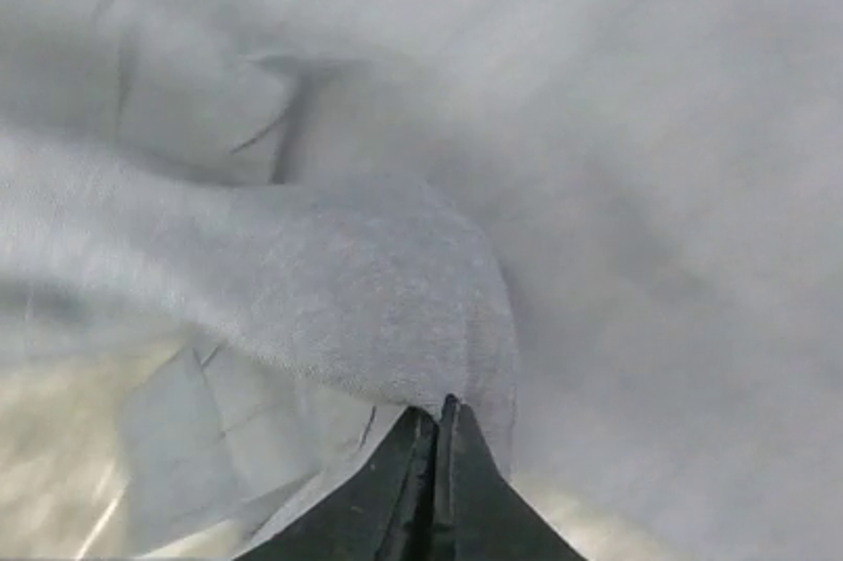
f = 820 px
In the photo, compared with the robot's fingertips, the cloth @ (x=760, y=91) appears higher.
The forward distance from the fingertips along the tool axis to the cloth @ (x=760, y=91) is 6.5 inches.
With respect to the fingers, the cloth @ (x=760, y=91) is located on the right.
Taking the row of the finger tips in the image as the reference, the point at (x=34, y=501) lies below it.
